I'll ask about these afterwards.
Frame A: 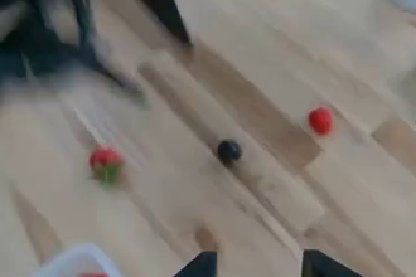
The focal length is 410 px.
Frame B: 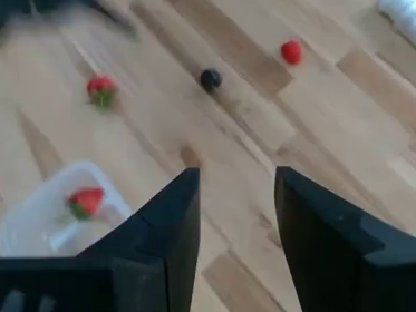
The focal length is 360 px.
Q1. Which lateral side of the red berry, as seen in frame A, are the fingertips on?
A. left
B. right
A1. A. left

